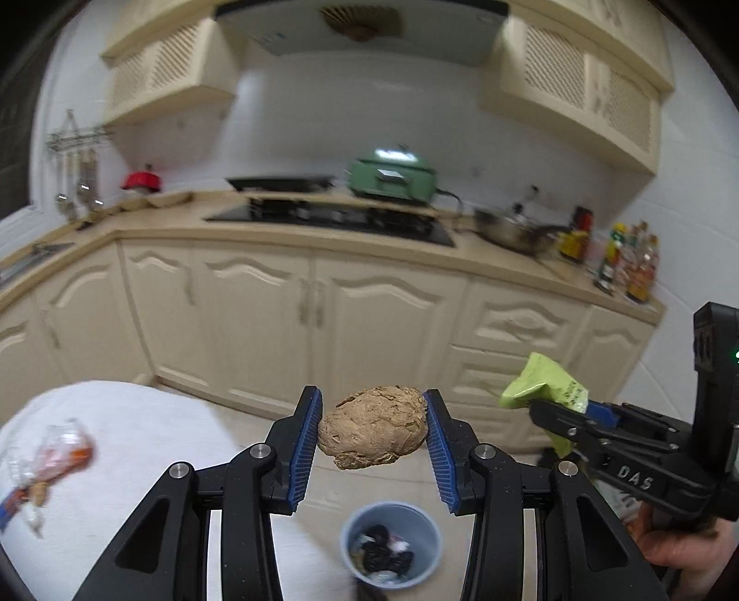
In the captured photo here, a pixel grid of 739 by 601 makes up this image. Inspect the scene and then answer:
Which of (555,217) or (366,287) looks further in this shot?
(555,217)

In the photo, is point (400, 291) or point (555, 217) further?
point (555, 217)

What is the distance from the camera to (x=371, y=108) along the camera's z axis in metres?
0.98

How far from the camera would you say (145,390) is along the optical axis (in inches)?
11.55

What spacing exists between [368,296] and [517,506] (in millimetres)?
719

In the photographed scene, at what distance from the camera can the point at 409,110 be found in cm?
97.0

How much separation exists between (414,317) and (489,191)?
0.73 metres

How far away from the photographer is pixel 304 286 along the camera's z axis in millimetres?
767

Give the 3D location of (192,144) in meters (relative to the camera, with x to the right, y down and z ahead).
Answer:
(-0.856, -0.831, 1.047)

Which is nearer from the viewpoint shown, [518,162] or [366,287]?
[366,287]

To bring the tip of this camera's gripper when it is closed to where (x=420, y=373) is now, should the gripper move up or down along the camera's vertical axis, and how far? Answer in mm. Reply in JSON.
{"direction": "down", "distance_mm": 130}

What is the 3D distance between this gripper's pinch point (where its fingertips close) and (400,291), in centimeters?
63.0

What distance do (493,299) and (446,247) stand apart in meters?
0.18

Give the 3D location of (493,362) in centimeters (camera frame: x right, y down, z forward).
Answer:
(35.9, 12.9, 82.6)

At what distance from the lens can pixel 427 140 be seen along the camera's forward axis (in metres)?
1.03

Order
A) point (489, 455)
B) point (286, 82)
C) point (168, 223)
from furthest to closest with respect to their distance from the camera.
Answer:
point (286, 82) > point (168, 223) > point (489, 455)

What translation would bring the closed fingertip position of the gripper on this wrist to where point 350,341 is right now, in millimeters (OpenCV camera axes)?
(-60, 31, 708)

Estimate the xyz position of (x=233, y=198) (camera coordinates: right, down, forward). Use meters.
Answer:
(-0.602, -0.525, 1.123)

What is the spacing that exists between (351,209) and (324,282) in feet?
0.75

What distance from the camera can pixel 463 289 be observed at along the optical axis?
726 millimetres

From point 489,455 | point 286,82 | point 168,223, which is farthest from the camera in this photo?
point 286,82

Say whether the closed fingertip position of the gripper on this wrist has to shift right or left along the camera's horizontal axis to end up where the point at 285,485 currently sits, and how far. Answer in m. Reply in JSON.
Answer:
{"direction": "left", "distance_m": 0.021}

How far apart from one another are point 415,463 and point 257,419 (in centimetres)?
63.7

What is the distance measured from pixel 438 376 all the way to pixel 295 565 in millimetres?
752

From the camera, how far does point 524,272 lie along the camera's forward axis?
681mm

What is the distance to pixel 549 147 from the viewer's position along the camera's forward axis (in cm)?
97.1

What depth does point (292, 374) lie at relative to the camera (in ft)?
3.04
